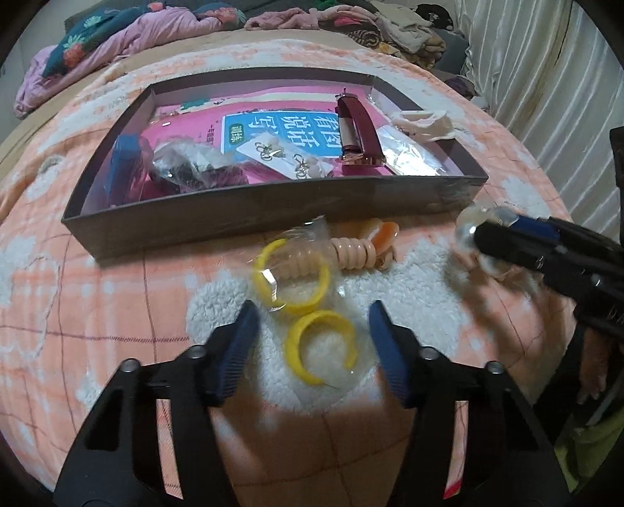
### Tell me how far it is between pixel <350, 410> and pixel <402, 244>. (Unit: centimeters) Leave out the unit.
11.0

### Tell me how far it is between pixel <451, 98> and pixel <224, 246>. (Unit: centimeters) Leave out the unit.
58.8

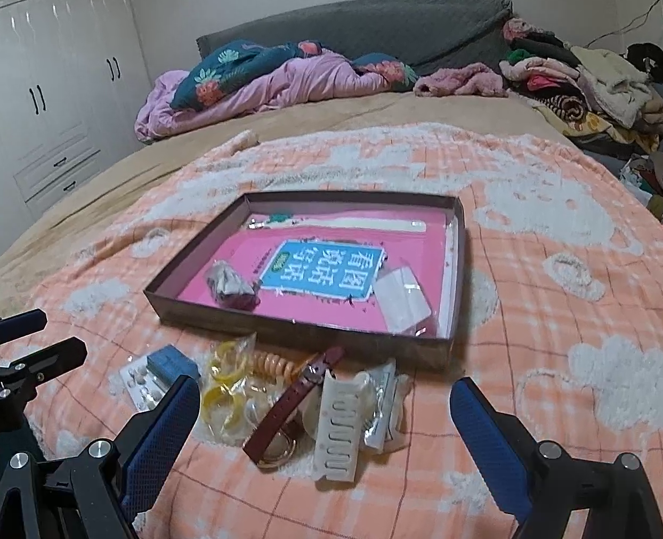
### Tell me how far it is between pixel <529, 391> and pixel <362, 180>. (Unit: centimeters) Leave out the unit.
42.9

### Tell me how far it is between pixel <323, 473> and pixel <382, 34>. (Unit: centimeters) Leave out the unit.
218.6

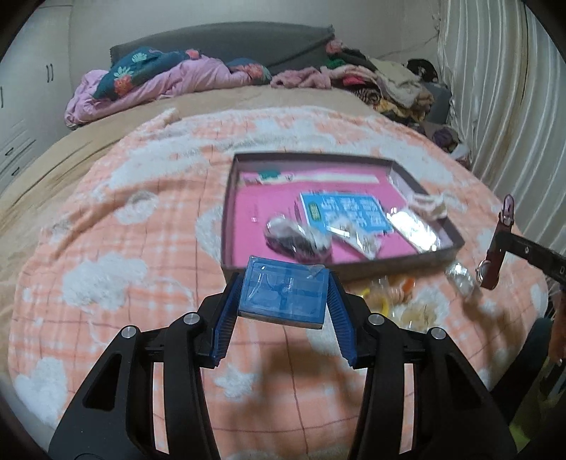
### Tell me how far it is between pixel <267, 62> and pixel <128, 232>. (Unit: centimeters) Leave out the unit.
195.6

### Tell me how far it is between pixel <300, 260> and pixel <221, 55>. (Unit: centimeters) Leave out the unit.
201.5

